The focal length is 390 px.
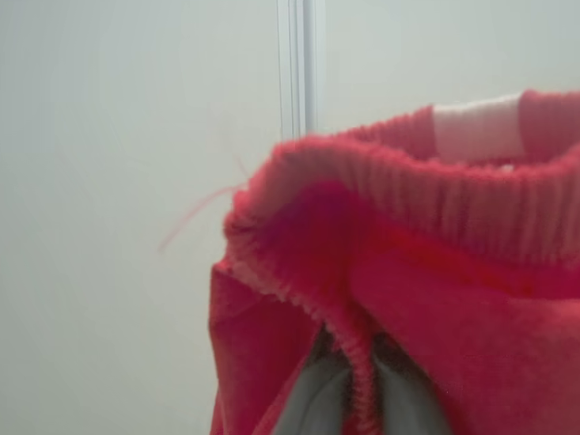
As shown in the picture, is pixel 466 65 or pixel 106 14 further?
pixel 466 65

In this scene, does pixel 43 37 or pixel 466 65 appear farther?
pixel 466 65

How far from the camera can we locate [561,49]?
0.68 m

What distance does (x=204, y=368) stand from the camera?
0.63 meters

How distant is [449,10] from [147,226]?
58.9 cm

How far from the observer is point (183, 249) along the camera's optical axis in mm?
625

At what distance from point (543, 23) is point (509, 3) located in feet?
0.26

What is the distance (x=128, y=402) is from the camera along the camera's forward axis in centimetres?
61.3

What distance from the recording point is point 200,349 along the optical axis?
2.072 feet

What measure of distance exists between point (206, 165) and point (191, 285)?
185 mm

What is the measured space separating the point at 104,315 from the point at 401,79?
0.58 m

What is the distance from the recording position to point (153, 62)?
0.59m

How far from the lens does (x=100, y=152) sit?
1.944 feet

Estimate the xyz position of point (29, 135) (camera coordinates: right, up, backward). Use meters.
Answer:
(-0.334, 0.103, -0.577)

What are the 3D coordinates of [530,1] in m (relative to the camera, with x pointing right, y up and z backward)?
(0.426, 0.389, -0.667)

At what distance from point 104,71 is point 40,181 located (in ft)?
0.56

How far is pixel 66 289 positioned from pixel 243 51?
422mm

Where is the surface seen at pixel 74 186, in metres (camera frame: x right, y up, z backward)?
(-0.289, 0.039, -0.591)

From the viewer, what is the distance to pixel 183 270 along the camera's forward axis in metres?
0.63

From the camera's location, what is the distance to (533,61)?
26.56 inches
